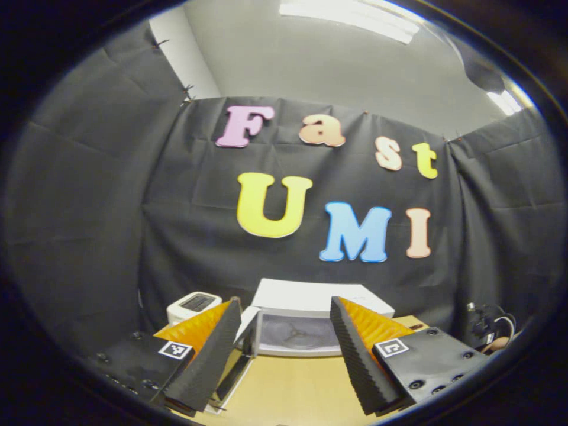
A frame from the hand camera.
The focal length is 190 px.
1. Determine the distance from the surface at [333, 278] to the surface at [144, 165]. Answer in mm. Number only.
1128
2. Guess how far the white toaster @ [192, 305] is from the lens. Answer in mm. Number only.
526
3. Give the range difference of the surface at [390, 90] relative to the surface at [254, 358]. Answer in mm. Number only.
1080
4. Find the depth of the surface at [333, 278]. Answer in mm. Number only.
824
5. Find out if the surface at [332, 210] is farther than 400 millimeters from the camera
yes
6. Could you estimate how far the surface at [144, 165] is from the camera? Answer in mm. Number only.
728
7. Ranking the surface at [275, 303] and the surface at [161, 227] by distance from the camera, which comes out farther?
surface at [161, 227]
